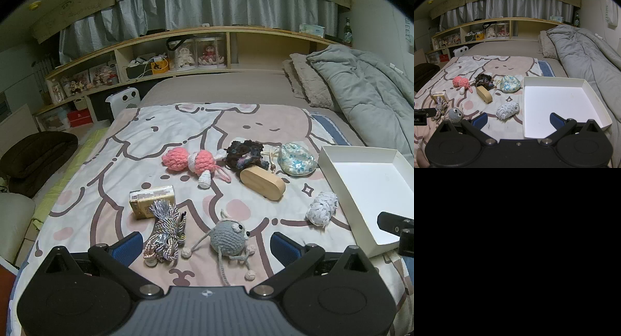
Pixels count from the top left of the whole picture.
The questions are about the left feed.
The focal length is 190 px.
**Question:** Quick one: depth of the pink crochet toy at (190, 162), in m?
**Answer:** 0.381

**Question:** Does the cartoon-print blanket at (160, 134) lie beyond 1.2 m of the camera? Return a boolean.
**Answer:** False

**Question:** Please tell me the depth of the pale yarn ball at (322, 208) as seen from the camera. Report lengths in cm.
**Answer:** 28.0

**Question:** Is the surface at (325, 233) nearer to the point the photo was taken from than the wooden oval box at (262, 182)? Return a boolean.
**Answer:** True

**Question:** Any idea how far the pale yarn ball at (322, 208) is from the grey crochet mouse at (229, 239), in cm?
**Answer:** 17.0

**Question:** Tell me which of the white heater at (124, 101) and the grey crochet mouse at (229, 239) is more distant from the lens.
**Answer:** white heater

